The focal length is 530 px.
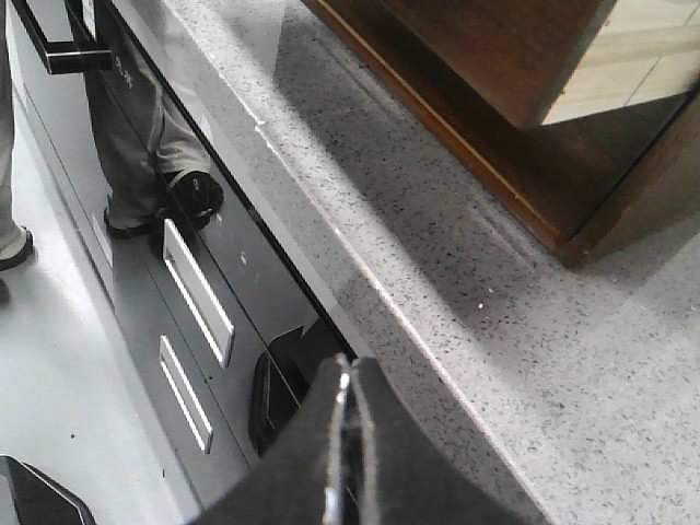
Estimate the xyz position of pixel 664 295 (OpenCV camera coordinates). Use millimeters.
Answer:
(191, 28, 332)

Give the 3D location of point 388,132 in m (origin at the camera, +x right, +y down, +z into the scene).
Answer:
(0.024, -0.082, 0.370)

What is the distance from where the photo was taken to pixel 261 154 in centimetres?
33.9

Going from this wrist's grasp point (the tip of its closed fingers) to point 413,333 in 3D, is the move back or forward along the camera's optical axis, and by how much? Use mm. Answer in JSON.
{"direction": "forward", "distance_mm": 144}

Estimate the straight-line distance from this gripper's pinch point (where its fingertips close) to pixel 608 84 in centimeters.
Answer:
15.4

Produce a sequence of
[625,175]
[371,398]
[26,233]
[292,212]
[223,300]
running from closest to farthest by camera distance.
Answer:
[371,398], [625,175], [292,212], [223,300], [26,233]

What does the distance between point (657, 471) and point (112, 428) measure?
1.025 metres

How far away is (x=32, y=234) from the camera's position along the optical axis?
1.290 metres

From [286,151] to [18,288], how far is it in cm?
112.0

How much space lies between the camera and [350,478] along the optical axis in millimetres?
101

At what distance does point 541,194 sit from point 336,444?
0.277m

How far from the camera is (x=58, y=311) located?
46.35 inches

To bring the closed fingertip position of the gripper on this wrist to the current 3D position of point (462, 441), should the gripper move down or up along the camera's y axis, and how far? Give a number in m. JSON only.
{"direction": "down", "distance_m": 0.053}

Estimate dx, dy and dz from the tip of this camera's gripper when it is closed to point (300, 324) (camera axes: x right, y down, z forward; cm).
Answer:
(-3.9, 2.0, 26.3)

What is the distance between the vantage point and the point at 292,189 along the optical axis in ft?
1.045

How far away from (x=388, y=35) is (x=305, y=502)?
15.02 inches

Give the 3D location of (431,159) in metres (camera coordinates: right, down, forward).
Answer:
(0.052, -0.062, 0.363)

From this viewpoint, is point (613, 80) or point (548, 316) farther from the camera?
point (548, 316)

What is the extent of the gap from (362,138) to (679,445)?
0.809 feet

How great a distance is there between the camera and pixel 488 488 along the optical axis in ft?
0.759

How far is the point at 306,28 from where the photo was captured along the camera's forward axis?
43.6cm

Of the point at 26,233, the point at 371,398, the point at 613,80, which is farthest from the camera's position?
the point at 26,233

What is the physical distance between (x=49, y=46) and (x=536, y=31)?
71.5 centimetres

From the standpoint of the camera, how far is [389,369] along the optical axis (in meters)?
0.273

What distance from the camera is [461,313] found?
0.278m

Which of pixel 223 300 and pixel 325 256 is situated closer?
pixel 325 256
